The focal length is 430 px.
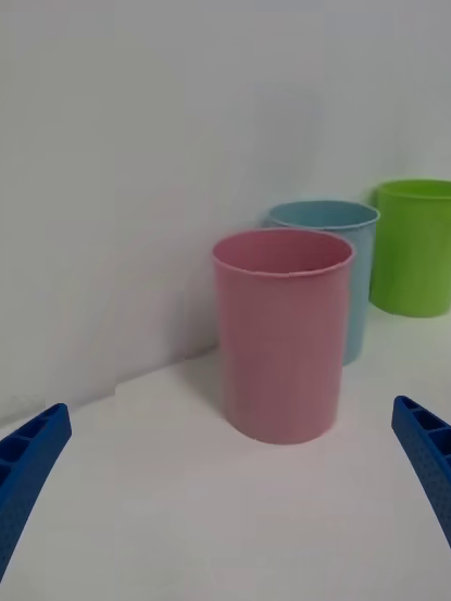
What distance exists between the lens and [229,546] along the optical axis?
40.7 cm

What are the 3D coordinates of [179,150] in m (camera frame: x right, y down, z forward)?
(-0.060, -0.198, 0.561)

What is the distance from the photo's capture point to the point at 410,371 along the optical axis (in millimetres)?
633

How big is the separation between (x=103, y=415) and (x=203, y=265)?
0.256 metres

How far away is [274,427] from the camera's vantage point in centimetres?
50.5

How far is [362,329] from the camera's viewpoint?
2.159ft

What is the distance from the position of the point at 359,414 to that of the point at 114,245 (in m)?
0.390

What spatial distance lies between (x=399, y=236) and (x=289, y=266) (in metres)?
0.280

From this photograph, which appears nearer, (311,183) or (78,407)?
(78,407)

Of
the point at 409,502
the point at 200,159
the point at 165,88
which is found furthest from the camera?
the point at 200,159

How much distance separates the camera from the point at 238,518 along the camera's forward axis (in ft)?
1.419

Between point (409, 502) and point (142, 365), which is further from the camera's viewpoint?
point (142, 365)

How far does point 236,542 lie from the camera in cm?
40.9

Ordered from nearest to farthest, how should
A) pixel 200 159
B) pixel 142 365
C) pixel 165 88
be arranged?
pixel 165 88, pixel 200 159, pixel 142 365

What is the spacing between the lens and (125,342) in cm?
62.4

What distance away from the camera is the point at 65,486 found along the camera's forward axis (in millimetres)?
488

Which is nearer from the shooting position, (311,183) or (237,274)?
(237,274)

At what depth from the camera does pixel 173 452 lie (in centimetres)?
52.1

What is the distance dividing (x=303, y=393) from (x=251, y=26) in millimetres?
473

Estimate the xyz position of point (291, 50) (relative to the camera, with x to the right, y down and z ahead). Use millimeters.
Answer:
(94, -353, 591)

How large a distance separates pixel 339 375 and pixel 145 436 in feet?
0.843

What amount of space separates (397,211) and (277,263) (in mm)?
289

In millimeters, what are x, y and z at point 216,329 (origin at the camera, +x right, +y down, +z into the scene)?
(-14, 48, 706)
